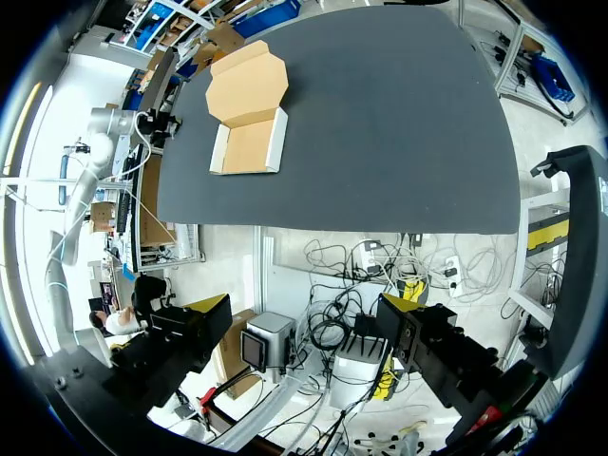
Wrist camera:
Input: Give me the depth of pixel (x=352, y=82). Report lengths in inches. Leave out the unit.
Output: 13.5
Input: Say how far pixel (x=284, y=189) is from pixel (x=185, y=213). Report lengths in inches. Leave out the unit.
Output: 15.8
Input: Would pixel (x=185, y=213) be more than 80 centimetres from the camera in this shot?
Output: No
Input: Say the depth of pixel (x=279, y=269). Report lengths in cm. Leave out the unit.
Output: 122.0
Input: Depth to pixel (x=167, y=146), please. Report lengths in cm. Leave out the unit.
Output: 69.5
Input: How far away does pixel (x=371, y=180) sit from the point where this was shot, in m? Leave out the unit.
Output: 0.336
